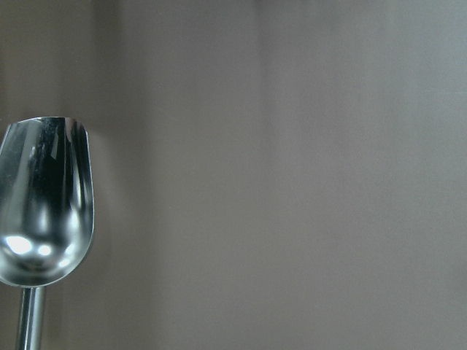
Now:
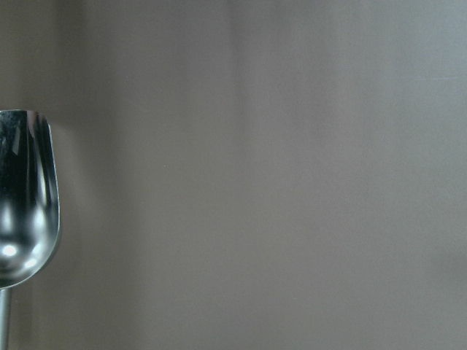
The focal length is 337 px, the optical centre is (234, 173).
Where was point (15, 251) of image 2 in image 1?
[50, 251]
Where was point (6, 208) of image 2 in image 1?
[42, 210]
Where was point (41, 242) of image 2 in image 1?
[74, 243]
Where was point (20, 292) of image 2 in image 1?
[52, 291]
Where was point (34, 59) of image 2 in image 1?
[73, 69]
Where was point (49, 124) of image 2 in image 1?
[86, 130]
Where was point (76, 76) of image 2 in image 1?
[111, 85]
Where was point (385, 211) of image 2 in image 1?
[408, 221]
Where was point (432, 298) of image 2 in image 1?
[454, 310]
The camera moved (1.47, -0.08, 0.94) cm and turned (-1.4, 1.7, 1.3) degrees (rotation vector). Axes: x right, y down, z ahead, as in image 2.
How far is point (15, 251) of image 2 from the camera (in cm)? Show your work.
Same point in image 1: (50, 251)
Lens distortion: small
With the camera's turn undone = (50, 251) rotated by (1.4, -1.7, -1.3) degrees = (40, 248)
Disparity in x = 40 − 15 = 25 px
Pixels from centre = 40 − 234 = -194 px
Depth = (focal length × move right − pixels from centre × move ahead) ÷ disparity = (337 × 1.47 − (-194) × 0.94) ÷ 25 = (495.39 − (-182.36)) ÷ 25 = 677.75 ÷ 25 = 27.1 cm
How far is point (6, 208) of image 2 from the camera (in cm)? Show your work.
Same point in image 1: (42, 210)
Lens distortion: small
With the camera's turn undone = (42, 210) rotated by (1.4, -1.7, -1.3) degrees = (30, 207)
Disparity in x = 30 − 6 = 24 px
Pixels from centre = 30 − 234 = -204 px
Depth = (focal length × move right − pixels from centre × move ahead) ÷ disparity = (337 × 1.47 − (-204) × 0.94) ÷ 24 = (495.39 − (-191.76)) ÷ 24 = 687.15 ÷ 24 = 28.6 cm
